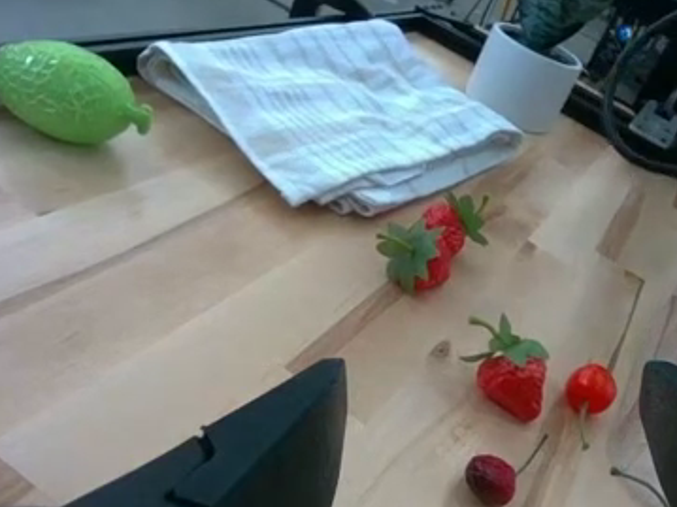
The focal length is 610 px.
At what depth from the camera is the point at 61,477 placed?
190 millimetres

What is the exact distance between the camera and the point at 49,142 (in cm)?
32.3

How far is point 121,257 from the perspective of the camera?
0.267 meters

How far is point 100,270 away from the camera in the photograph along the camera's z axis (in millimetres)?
259

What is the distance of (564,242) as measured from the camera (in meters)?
0.377

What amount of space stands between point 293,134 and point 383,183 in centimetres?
6.3

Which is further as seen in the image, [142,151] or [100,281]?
[142,151]

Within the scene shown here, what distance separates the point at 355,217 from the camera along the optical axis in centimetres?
34.2

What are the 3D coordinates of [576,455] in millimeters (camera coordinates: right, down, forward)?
(100, 85, 241)

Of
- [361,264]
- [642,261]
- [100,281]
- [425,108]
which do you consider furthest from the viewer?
[425,108]

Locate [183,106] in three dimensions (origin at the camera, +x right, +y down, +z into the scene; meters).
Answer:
(-0.088, -0.085, 0.381)

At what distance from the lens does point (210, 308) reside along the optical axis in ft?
0.843

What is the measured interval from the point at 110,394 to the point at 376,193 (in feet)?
0.632

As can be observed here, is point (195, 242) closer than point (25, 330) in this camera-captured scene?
No

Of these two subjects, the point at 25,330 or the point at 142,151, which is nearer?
the point at 25,330

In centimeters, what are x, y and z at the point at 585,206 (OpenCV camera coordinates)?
(18.1, -3.5, 42.8)

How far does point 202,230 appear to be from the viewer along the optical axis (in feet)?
0.962

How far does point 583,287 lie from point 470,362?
11.4 cm

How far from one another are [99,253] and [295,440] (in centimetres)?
20.8

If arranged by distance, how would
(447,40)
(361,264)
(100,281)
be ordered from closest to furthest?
(100,281)
(361,264)
(447,40)

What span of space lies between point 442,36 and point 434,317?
0.540 metres

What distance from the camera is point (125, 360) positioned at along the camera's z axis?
228 millimetres

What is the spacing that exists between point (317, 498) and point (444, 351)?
0.622ft
